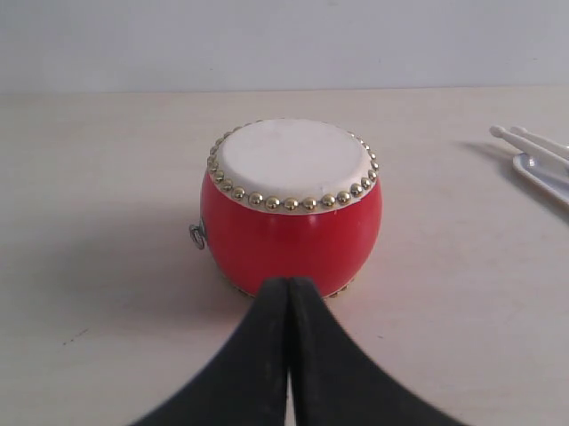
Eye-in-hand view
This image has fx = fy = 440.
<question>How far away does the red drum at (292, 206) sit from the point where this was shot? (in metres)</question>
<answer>0.273 m</answer>
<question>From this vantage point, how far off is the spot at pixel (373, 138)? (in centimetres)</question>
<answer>55.5 cm</answer>
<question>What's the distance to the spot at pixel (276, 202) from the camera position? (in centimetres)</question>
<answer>27.4 cm</answer>
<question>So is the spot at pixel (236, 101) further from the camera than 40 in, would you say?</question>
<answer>no</answer>
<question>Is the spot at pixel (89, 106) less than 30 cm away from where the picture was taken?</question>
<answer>no</answer>
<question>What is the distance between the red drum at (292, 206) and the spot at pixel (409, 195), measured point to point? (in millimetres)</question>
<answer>223 mm</answer>
